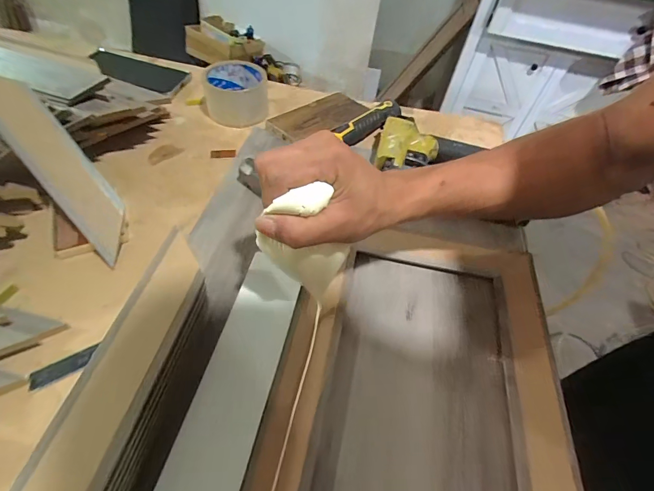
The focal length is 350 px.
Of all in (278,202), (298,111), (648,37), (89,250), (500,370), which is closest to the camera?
(278,202)

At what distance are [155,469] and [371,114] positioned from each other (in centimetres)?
47.7

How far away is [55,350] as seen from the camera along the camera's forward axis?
0.972 feet

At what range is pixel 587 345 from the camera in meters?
1.278

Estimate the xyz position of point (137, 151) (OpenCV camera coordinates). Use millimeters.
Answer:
(-249, -123, 463)

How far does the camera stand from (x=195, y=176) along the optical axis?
44.8 centimetres

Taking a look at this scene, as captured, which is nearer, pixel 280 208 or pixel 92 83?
pixel 280 208

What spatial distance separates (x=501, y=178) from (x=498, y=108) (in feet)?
5.041

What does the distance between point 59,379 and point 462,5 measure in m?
1.873

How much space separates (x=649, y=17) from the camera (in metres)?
1.186

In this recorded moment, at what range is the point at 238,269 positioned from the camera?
35.7cm

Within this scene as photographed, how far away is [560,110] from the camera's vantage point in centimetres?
152.7

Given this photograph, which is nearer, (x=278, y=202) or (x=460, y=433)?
(x=278, y=202)

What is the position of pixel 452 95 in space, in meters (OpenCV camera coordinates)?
(0.564, -0.676, 1.586)

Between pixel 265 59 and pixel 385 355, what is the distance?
1.897 metres

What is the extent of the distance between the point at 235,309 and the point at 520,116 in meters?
1.713

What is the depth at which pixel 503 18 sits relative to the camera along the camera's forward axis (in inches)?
51.65

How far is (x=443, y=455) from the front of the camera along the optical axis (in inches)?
10.27

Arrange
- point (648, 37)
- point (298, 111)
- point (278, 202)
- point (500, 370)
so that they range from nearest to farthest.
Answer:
point (278, 202) → point (500, 370) → point (298, 111) → point (648, 37)

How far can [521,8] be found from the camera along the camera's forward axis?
1272 mm

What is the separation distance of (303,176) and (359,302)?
0.490 feet

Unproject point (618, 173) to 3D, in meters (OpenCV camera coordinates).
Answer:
(0.257, -0.064, 0.310)

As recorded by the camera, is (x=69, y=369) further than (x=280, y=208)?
Yes
